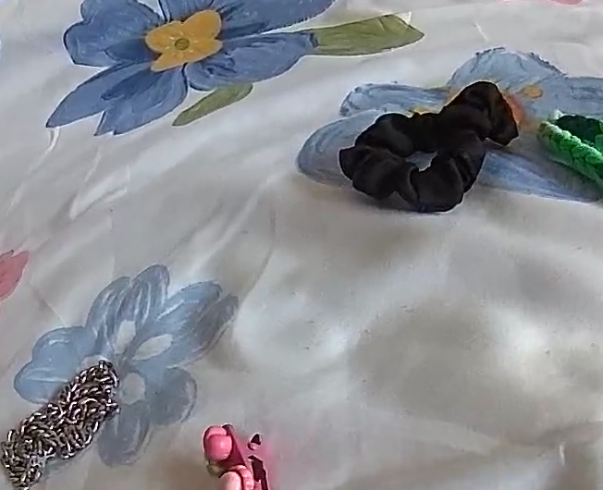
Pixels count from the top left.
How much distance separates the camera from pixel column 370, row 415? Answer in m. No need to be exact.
From where the picture was taken, pixel column 370, row 415 is about 0.16 meters away.

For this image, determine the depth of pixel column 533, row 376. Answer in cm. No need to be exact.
The distance between the lens and pixel column 533, row 376 is 15 centimeters.

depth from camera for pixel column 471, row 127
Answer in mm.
The range from the camera to pixel column 471, row 127 is 220 millimeters.

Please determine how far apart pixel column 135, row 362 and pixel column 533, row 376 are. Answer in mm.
The distance of pixel column 135, row 362 from pixel column 533, row 376 is about 148 millimeters.

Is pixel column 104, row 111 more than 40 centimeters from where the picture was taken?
Yes

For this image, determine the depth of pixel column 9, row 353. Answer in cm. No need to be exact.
The distance from the camera to pixel column 9, row 353 is 26 centimeters.

